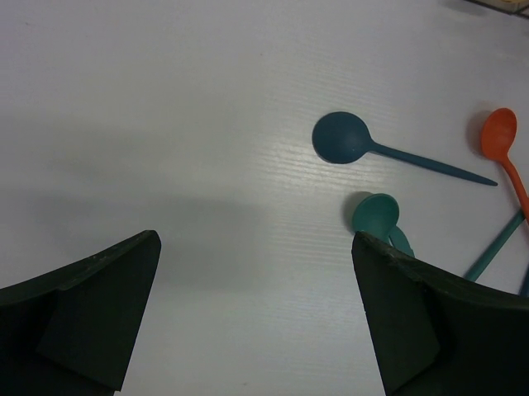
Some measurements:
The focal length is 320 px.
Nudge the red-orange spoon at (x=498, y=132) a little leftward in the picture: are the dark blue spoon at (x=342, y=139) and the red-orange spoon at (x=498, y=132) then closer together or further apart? closer together
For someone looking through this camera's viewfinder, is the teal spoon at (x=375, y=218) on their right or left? right
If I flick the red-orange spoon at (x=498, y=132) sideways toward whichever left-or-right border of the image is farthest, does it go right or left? left
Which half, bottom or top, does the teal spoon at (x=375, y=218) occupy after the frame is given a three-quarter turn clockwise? top
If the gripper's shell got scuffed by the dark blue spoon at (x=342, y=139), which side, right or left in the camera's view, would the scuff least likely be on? left
